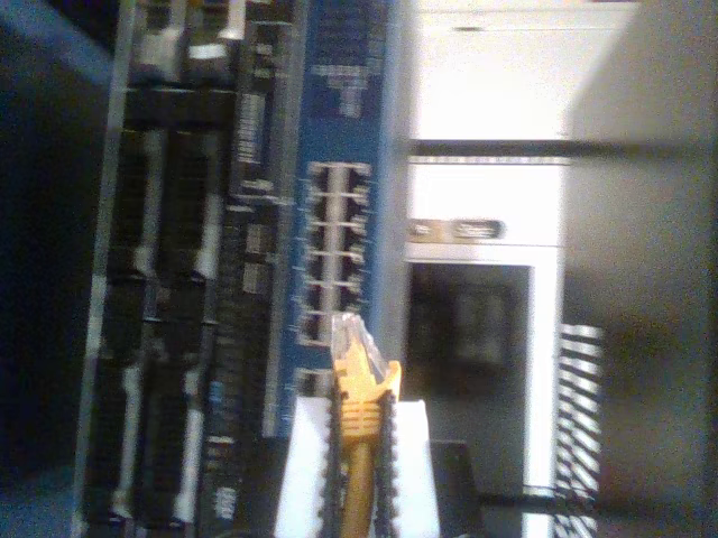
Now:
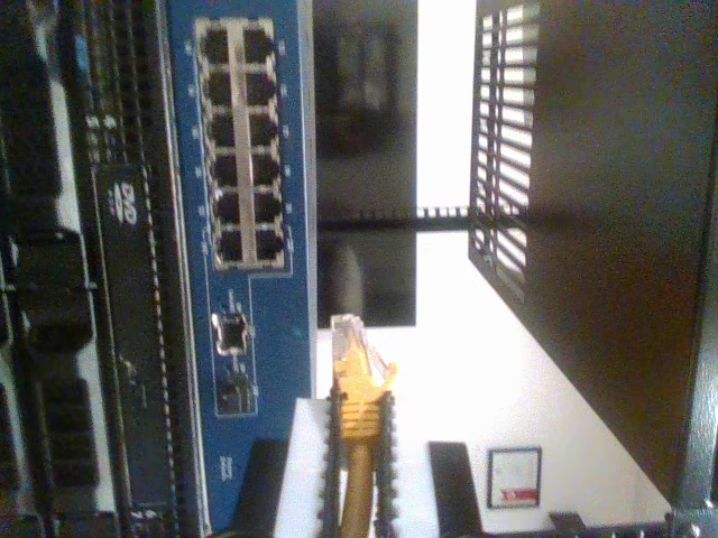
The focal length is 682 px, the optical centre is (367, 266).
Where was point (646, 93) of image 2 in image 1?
[670, 423]
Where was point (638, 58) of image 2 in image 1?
[666, 391]
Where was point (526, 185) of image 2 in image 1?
[597, 472]
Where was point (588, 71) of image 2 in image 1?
[637, 386]
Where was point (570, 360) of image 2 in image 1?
out of view
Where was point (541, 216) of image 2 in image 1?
[607, 507]
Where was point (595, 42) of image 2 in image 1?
[642, 363]
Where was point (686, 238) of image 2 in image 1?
out of view
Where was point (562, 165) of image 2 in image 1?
[621, 463]
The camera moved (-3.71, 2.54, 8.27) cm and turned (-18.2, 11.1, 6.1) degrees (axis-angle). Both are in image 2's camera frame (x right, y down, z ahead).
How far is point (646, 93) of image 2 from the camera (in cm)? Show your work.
Same point in image 1: (670, 423)
Lens distortion: small
Corrected for the turn = (670, 423) rotated by (18.2, -11.1, -6.1) degrees = (521, 177)
Shift in x = 521 − 646 = -125 px
Pixels from centre = 521 − 367 = 154 px
Depth = (focal length × move right − pixels from centre × move ahead) ÷ shift = (682 × (-3.71) − 154 × 8.27) ÷ (-125) = (-2530.22 − 1273.58) ÷ (-125) = -3803.8 ÷ (-125) = 30.4 cm
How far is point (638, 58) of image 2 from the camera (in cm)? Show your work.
Same point in image 1: (666, 391)
Lens distortion: small
Corrected for the turn = (666, 391) rotated by (18.2, -11.1, -6.1) degrees = (518, 147)
Shift in x = 518 − 638 = -120 px
Pixels from centre = 518 − 367 = 151 px
Depth = (focal length × move right − pixels from centre × move ahead) ÷ shift = (682 × (-3.71) − 151 × 8.27) ÷ (-120) = (-2530.22 − 1248.77) ÷ (-120) = -3778.99 ÷ (-120) = 31.5 cm
